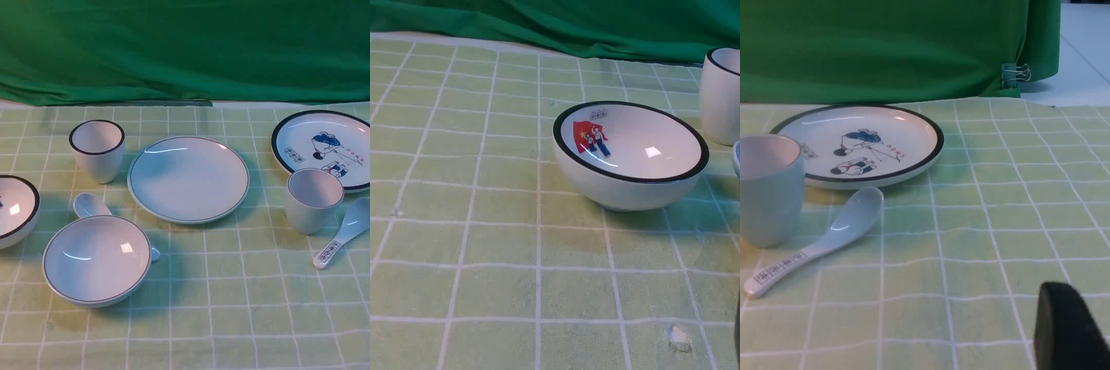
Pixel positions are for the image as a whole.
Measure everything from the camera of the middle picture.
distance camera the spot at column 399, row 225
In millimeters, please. 320
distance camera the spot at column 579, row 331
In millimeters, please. 261
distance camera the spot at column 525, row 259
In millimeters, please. 302
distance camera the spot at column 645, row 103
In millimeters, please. 505
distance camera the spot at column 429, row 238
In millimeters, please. 312
